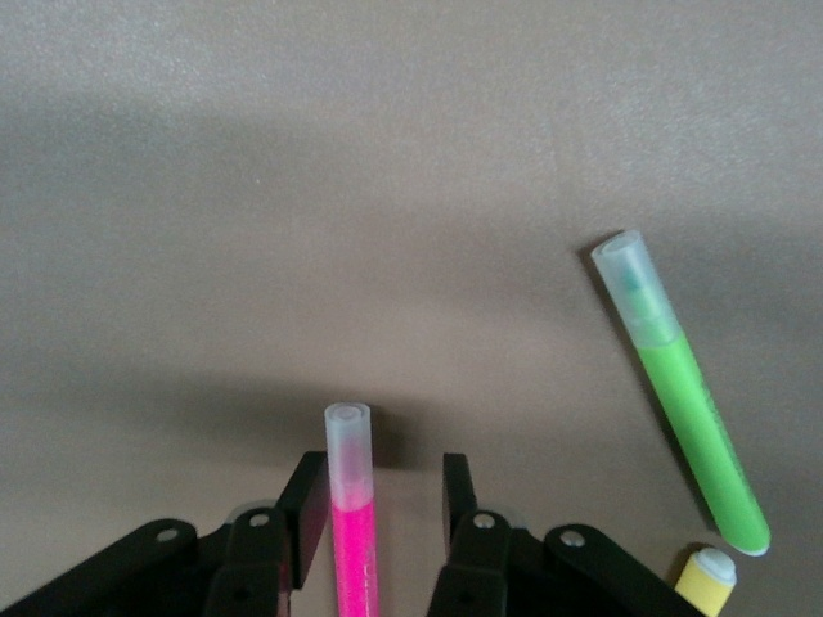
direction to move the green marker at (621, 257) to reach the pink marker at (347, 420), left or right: left
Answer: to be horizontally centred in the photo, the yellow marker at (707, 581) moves left.
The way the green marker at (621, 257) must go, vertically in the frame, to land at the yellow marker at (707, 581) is down.
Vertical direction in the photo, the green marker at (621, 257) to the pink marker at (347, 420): down.
